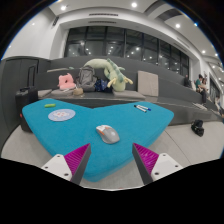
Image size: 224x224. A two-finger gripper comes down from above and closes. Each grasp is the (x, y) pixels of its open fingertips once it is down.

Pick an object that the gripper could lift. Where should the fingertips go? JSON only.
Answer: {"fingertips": [[102, 142], [120, 136]]}

